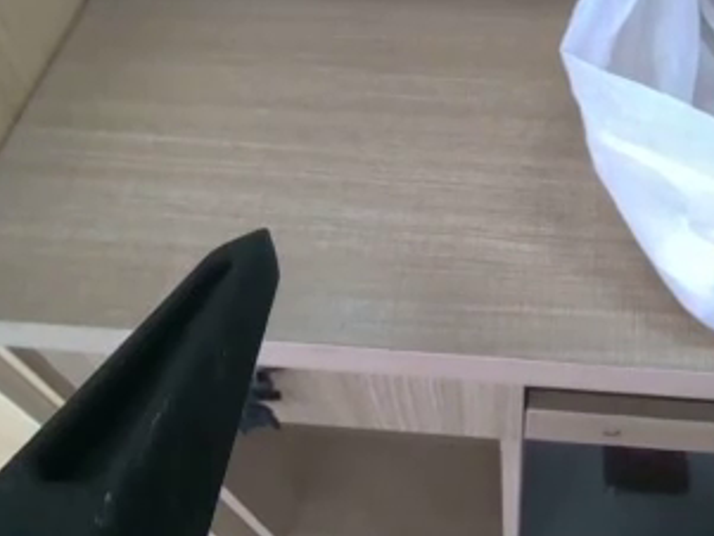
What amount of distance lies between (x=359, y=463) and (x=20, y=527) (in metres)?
0.903

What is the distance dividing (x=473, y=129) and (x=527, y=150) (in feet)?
0.119

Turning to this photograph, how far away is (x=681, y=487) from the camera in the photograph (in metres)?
0.984

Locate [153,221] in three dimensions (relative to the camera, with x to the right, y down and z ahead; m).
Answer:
(-0.108, -0.025, 0.453)

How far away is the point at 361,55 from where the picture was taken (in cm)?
51.0

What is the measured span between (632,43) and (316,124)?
0.193m

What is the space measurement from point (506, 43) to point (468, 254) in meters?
0.172

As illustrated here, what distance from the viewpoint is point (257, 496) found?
853 millimetres

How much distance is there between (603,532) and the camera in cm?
96.9

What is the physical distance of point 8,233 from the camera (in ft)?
1.517

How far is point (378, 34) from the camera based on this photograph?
52.1 centimetres

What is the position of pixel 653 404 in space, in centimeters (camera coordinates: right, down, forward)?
(17.0, 7.9, 42.3)

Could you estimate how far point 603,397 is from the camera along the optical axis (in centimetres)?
42.9

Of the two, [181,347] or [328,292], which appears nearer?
[181,347]

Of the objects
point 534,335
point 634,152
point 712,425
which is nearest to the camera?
point 634,152

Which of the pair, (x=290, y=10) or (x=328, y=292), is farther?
(x=290, y=10)

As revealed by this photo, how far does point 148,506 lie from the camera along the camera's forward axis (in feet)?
0.290

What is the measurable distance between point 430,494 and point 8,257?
0.612 metres

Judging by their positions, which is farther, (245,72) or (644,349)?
(245,72)

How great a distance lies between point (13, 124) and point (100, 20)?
9.8 cm

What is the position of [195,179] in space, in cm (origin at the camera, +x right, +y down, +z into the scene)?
(-8.8, -5.0, 46.6)

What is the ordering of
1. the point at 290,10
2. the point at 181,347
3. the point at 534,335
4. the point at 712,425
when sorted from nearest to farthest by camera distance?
the point at 181,347
the point at 534,335
the point at 712,425
the point at 290,10

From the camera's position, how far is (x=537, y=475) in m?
1.026
